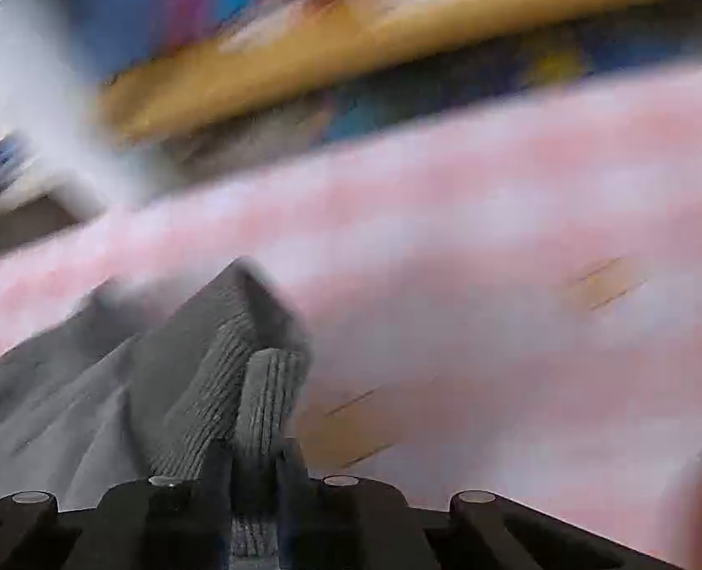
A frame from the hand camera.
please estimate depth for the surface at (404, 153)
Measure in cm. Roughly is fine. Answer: 29 cm
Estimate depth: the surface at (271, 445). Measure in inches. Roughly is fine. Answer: 5 in
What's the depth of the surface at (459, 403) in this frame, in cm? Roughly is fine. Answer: 21 cm
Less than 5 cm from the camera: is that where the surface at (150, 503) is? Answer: No
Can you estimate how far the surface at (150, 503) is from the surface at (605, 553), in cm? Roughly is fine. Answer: 6 cm
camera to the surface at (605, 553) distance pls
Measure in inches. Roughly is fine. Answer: 3 in
